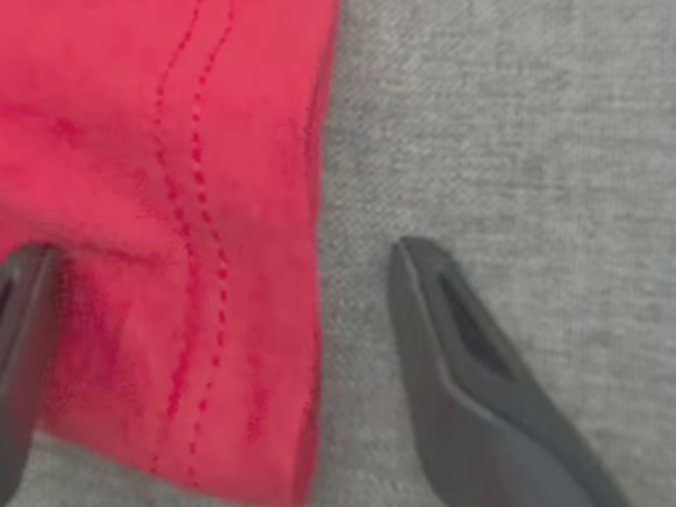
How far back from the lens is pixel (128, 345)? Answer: That's 0.109 meters.
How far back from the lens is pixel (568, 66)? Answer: That's 0.109 meters.
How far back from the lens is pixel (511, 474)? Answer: That's 0.078 meters.
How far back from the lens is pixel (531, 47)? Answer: That's 0.111 meters.
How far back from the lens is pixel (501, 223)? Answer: That's 0.108 meters.
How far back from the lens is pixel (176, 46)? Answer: That's 0.109 meters.
